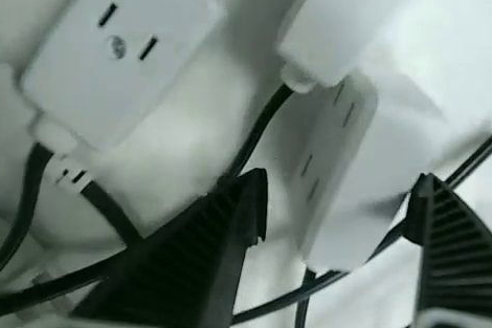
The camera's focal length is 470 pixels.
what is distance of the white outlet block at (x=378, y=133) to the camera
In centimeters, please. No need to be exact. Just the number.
11

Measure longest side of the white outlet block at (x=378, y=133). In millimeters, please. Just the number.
55

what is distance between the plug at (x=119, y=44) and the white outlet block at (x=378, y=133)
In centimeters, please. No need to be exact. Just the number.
7

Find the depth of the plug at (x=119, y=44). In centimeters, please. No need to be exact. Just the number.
11

